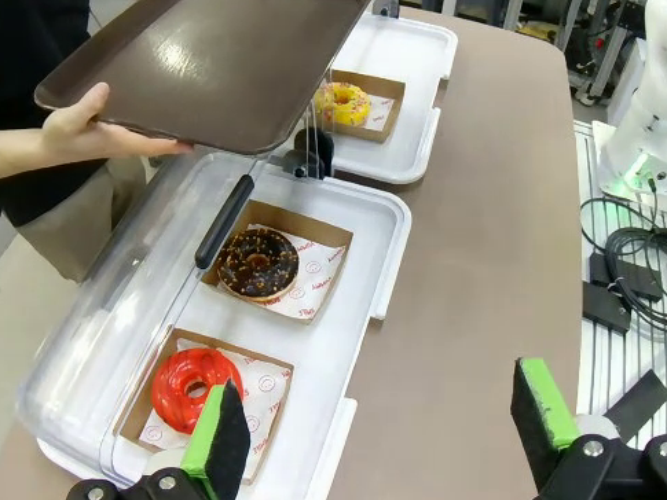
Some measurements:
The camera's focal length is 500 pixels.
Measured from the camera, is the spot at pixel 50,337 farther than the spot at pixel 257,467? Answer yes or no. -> no
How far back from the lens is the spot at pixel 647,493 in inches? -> approximately 3.5 inches
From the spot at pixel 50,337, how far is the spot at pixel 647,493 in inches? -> approximately 15.9 inches
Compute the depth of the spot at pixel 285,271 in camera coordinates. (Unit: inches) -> approximately 22.0 inches
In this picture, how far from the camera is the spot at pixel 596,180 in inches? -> approximately 36.2 inches
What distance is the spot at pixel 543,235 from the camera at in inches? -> approximately 25.4 inches
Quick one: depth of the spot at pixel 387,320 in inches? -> approximately 22.1 inches
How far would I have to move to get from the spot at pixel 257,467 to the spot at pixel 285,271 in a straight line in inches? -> approximately 8.6 inches
